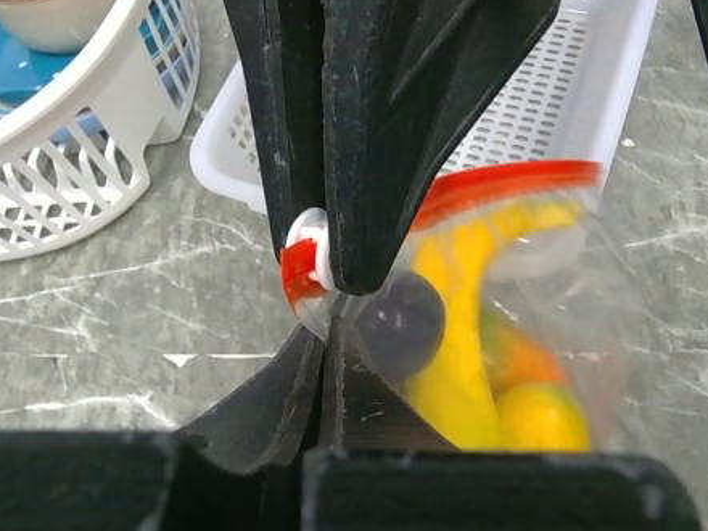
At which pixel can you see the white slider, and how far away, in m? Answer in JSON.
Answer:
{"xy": [321, 256], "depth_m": 0.119}

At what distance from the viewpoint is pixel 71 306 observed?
20.24 inches

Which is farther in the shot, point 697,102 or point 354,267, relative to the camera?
point 697,102

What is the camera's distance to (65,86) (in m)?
0.399

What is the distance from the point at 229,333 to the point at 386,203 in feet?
1.247

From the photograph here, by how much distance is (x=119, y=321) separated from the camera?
50.0cm

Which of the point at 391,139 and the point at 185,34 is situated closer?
the point at 391,139

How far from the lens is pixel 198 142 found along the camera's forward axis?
42.5cm

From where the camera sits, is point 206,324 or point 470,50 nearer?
point 470,50

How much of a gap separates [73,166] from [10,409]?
19.3 centimetres

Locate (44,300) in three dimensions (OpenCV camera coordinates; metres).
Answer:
(-0.257, 0.029, 0.521)

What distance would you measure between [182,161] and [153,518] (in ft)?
1.822

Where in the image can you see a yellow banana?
(464, 332)

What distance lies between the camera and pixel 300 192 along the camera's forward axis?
120mm

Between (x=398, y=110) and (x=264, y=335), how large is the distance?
0.376 m

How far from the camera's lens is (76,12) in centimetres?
48.8

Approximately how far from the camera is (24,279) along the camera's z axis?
534mm

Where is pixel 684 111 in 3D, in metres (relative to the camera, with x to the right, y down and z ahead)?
(0.262, -0.122, 0.493)

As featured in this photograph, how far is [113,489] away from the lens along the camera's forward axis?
32 millimetres
